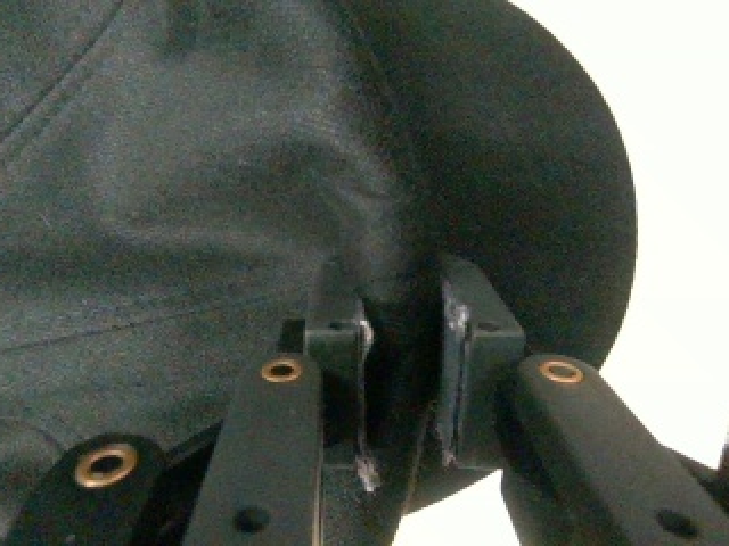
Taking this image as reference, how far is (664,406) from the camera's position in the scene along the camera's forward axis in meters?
0.305

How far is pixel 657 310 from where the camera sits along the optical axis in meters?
0.307

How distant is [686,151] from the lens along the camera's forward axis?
298mm

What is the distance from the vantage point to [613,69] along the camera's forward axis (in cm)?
30.6

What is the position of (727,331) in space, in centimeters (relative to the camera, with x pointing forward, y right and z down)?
(29.7, 21.2, 3.4)

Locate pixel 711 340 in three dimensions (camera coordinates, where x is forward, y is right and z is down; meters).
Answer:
(0.299, 0.204, 0.040)

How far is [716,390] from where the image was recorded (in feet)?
0.981

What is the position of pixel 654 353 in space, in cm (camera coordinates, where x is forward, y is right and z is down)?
(30.8, 17.7, 4.9)

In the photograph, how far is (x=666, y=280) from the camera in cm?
30.5

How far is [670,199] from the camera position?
0.301 m

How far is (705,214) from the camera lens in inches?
11.68

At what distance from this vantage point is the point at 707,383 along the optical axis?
0.984 feet

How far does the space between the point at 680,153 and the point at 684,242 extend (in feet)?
0.173
